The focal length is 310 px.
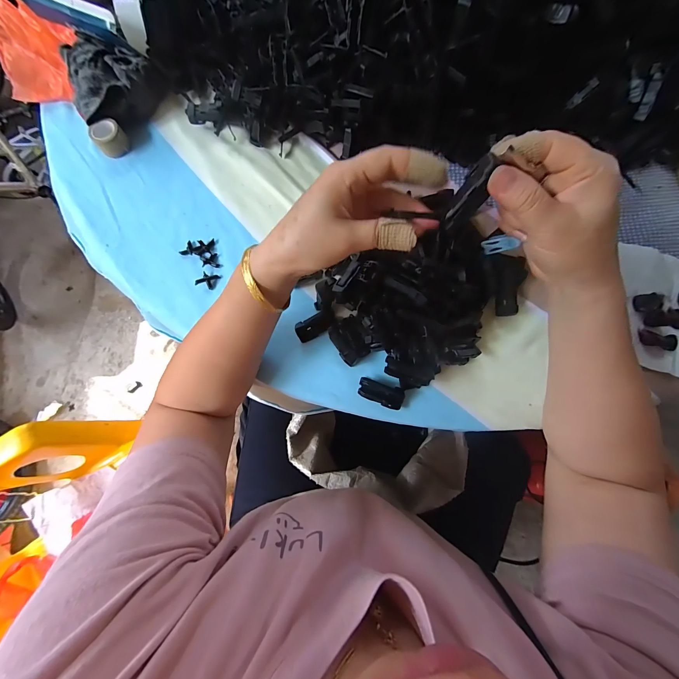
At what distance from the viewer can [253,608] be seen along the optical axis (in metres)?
0.18

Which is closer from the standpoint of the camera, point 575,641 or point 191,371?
point 575,641

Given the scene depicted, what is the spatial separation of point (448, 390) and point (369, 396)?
0.09 meters

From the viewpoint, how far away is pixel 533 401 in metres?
0.32

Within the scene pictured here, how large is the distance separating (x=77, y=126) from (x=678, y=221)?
0.78 m

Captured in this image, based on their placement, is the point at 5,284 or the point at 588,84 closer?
the point at 588,84

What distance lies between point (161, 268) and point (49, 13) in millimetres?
321

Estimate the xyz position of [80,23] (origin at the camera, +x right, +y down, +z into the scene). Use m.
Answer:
(-0.305, -0.373, 0.365)

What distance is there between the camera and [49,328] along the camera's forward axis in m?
1.29

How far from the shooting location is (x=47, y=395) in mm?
1203

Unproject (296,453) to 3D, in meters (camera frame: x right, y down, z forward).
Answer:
(-0.072, 0.193, 0.523)

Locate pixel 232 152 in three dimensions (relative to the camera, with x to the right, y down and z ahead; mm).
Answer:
(-139, -241, 399)

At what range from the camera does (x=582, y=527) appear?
0.25 m

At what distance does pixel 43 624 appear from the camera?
0.487ft

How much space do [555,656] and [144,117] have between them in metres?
0.66

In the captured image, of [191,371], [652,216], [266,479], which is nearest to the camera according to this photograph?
[191,371]

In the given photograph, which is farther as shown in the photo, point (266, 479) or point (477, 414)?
point (266, 479)

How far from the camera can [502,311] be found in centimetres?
33.3

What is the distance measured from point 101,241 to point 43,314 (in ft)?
4.38

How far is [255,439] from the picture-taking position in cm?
61.0

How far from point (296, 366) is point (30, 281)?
5.452 feet

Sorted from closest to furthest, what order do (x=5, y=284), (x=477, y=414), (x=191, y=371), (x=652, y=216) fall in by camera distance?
(x=191, y=371) → (x=477, y=414) → (x=652, y=216) → (x=5, y=284)

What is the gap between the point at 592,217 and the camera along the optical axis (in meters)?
0.19
